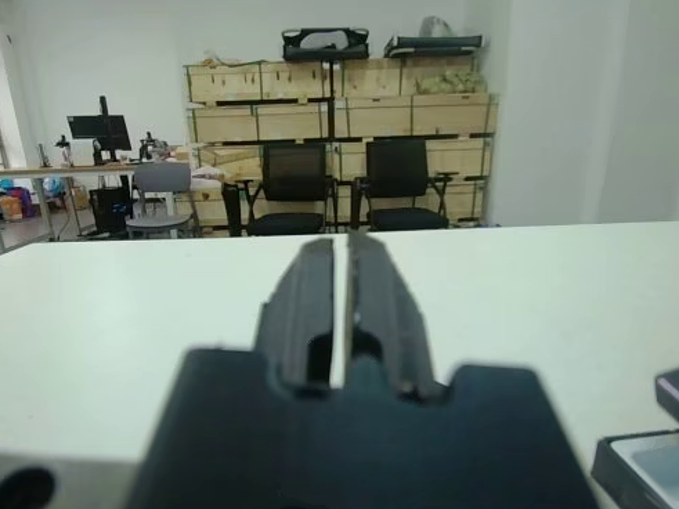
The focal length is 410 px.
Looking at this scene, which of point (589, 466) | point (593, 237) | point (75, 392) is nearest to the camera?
point (589, 466)

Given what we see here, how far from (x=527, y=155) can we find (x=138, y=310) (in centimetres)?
288.6

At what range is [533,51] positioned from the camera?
2.578 m

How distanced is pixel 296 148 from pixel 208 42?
1.130m

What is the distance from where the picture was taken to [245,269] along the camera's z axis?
1.773 feet

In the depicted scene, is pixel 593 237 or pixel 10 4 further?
pixel 10 4

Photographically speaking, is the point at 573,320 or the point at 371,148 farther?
the point at 371,148

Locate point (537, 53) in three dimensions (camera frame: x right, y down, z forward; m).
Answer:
(1.209, -1.228, 2.577)

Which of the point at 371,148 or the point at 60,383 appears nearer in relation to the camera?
the point at 60,383

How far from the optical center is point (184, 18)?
3.119m

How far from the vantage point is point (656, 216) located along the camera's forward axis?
2.647m

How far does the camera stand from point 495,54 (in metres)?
2.773

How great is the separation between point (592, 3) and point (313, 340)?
10.397ft

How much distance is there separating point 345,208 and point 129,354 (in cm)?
294.4

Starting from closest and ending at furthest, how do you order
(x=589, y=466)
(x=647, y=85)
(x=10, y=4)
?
(x=589, y=466) < (x=647, y=85) < (x=10, y=4)

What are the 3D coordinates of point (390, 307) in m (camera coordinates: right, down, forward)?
(0.010, 0.011, 0.081)

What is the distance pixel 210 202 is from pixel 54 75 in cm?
267.3

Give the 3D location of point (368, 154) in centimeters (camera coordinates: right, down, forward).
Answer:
(19.9, -68.6, 285.4)

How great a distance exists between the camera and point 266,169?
2890mm

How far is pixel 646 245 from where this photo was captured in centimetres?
58.8

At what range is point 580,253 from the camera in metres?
0.561

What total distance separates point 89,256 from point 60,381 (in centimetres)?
38.2

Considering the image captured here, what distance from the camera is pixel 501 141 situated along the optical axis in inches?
111.39
